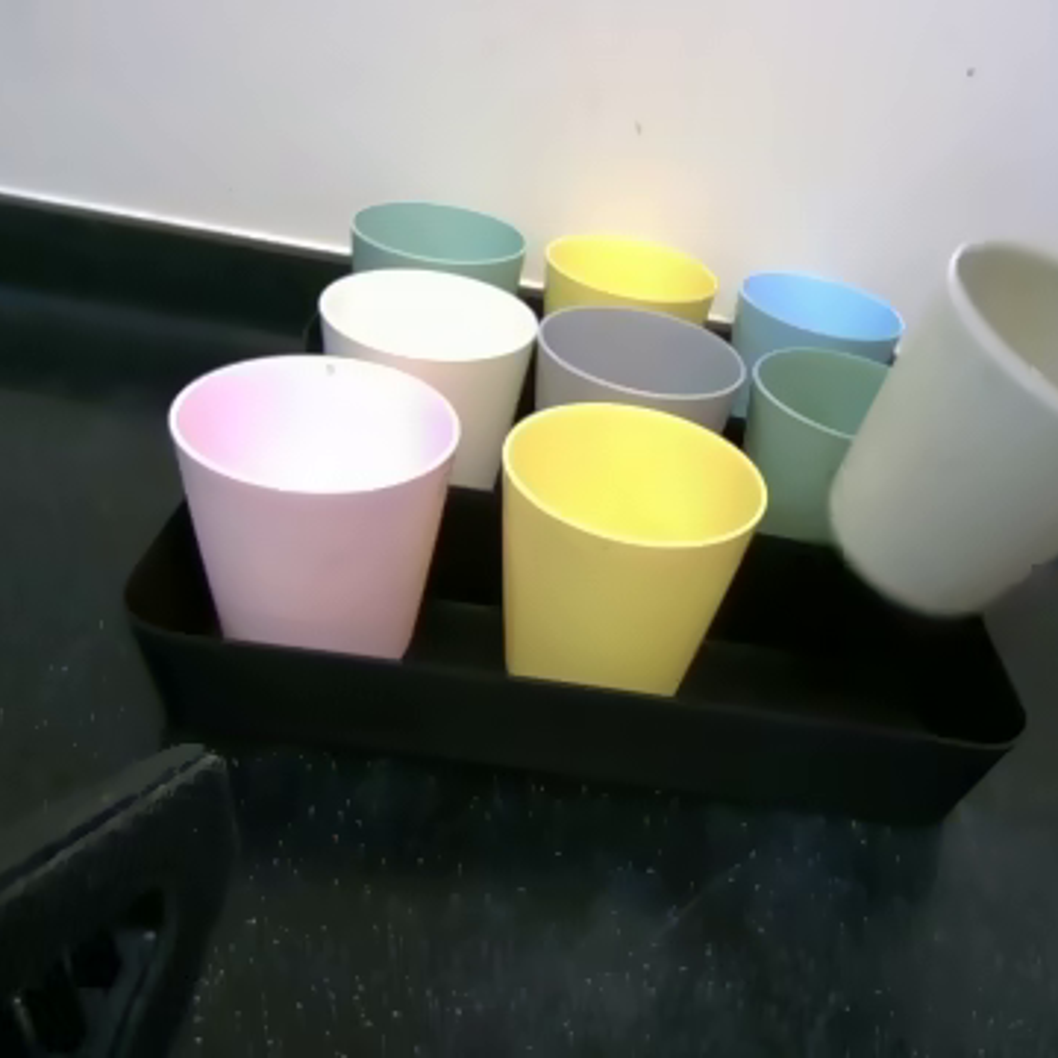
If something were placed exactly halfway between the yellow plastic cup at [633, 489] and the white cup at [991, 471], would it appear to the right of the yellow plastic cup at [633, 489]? yes
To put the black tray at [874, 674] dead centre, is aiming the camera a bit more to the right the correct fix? yes
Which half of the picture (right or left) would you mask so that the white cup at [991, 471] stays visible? left
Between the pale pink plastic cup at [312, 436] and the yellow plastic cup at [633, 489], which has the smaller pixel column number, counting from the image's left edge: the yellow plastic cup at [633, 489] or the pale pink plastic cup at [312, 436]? the pale pink plastic cup
